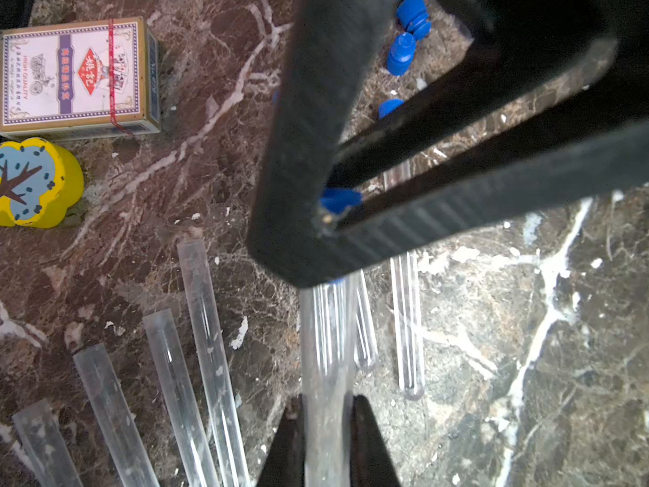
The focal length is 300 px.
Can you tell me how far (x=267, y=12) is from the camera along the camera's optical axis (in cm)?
19.3

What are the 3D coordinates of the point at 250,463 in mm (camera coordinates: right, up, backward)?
(-44, -121, -179)

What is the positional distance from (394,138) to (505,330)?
0.514ft

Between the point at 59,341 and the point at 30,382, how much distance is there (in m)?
0.029

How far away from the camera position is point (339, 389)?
0.086m

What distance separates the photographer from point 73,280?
0.610ft

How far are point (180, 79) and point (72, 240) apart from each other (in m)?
0.117

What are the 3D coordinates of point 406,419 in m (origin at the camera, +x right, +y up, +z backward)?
(0.048, -0.096, -0.179)

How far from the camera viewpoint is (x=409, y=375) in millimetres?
180

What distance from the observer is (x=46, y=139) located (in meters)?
0.184

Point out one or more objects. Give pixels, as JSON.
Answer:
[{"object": "held tube", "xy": [325, 350]}]

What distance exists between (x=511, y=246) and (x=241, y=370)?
0.177 m

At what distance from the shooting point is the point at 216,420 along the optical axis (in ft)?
0.578

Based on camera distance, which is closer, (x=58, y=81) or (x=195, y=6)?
(x=58, y=81)

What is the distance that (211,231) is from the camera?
18.6cm

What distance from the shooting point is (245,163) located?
0.188m
